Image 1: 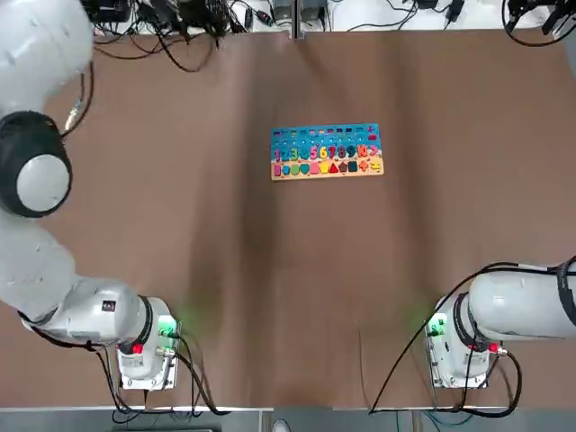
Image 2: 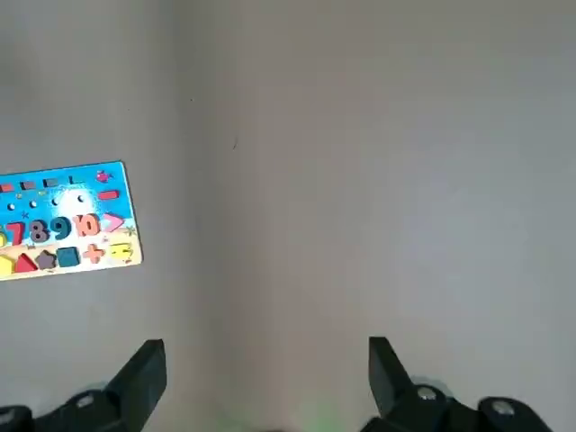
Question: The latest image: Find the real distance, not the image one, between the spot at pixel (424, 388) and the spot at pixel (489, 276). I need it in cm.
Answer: Somewhere around 61.0 centimeters.

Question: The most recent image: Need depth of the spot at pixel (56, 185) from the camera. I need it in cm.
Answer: That's 58.1 centimeters.

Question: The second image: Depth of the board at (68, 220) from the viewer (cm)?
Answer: Estimated at 59.1 centimeters.

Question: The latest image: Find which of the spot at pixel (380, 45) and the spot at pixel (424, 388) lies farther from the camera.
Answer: I'd go with the spot at pixel (380, 45).

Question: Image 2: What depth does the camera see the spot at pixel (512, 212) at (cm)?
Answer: The depth is 59.0 centimeters.

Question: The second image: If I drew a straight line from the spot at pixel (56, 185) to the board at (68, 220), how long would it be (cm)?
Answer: Around 6.2 centimeters, point to point.

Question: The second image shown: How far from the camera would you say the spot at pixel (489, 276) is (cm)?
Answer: That's 61.1 centimeters.

